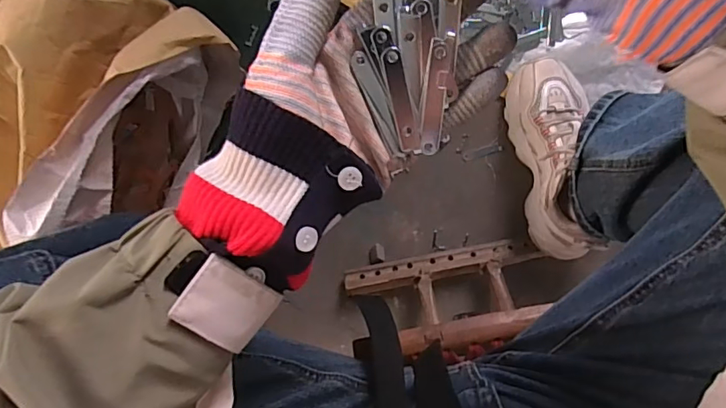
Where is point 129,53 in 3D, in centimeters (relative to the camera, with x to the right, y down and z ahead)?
(-22.2, -14.5, 49.2)

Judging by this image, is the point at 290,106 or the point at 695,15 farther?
the point at 290,106

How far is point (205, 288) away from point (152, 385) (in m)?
0.044

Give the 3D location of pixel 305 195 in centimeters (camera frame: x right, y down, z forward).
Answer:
(-2.5, -0.4, 22.7)

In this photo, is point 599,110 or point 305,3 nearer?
point 305,3

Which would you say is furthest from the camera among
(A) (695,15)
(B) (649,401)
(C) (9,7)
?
(C) (9,7)

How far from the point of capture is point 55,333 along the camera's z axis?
0.673ft

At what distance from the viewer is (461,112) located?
24.6cm

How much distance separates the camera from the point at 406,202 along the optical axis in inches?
26.98

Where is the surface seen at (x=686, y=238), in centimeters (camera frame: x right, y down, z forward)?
(22.3, 2.4, 32.9)

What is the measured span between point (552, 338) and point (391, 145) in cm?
24.2

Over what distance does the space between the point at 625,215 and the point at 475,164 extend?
0.738ft

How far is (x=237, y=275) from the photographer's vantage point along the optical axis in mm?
224

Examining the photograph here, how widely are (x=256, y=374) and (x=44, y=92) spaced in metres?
0.344

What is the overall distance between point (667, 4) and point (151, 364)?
245 millimetres

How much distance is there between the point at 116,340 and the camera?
21.0 cm

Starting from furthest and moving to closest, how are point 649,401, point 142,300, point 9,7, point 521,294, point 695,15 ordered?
point 521,294, point 9,7, point 649,401, point 142,300, point 695,15

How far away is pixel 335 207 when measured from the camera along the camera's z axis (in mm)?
239

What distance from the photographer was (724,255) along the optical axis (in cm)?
29.8

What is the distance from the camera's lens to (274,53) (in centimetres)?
21.9

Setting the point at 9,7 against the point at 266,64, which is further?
the point at 9,7

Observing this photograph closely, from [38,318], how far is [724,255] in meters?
0.363

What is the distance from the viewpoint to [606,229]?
1.735 feet
